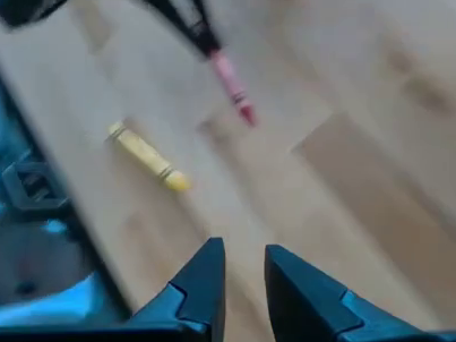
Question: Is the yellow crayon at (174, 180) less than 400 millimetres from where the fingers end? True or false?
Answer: true

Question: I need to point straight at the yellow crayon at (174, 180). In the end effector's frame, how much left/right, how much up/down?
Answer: left 46 millimetres; down 36 millimetres

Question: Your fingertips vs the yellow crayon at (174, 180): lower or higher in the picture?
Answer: lower

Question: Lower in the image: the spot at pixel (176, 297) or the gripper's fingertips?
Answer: the spot at pixel (176, 297)

